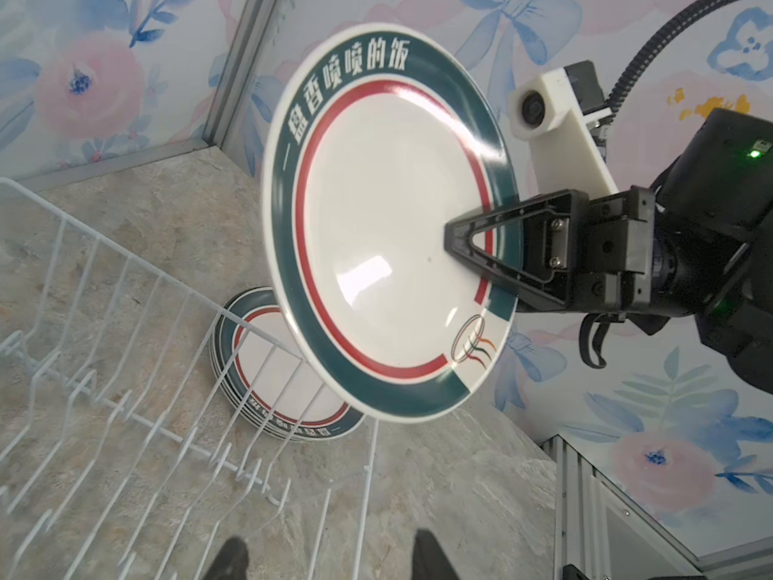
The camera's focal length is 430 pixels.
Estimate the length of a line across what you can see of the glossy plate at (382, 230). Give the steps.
True size ≈ 17.2 cm
Opposite edges: (384, 419), (393, 25)
Size in pixels = √((393 - 384)² + (419 - 25)²) = 394 px
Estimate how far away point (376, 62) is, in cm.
20.3
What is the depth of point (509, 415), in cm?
71.2
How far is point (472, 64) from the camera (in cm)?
53.1
